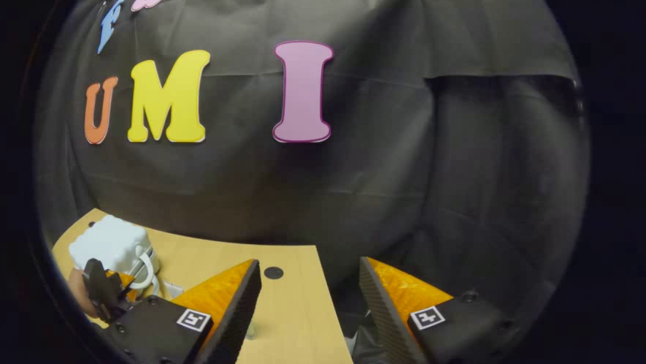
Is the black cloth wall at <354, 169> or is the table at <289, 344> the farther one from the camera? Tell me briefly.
I'd go with the black cloth wall.
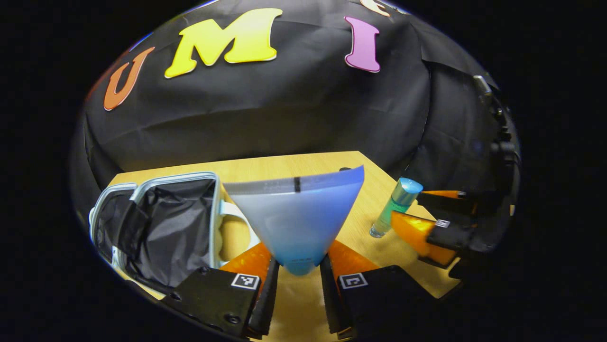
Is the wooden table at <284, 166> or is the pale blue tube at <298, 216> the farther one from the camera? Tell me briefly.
I'd go with the wooden table.
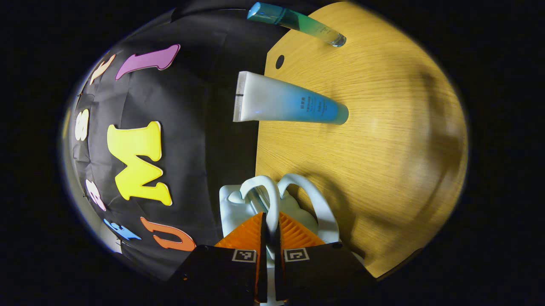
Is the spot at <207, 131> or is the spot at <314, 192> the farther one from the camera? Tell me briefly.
I'd go with the spot at <207, 131>.
